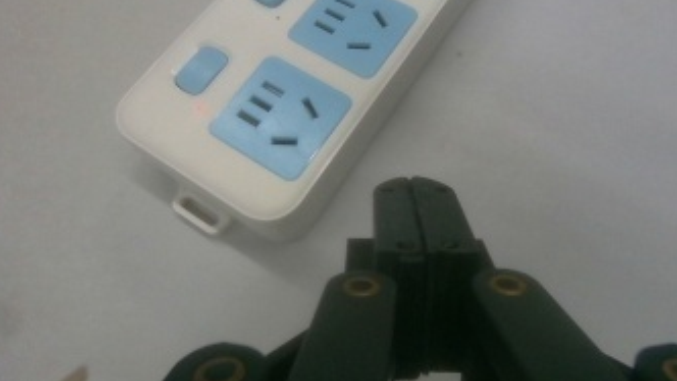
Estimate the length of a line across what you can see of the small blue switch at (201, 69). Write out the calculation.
Actual size: about 1.9 cm
Edge pixels: (182, 91), (219, 49)
Apparent size = sqrt((219 - 182)^2 + (91 - 49)^2) = 56 px
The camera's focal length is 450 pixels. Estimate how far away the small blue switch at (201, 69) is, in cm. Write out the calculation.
Depth = focal length * actual size / apparent size = 450 * 1.9 / 56 = 15.3 cm
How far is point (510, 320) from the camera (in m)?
0.06
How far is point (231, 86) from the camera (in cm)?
14.4
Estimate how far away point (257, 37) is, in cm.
15.1
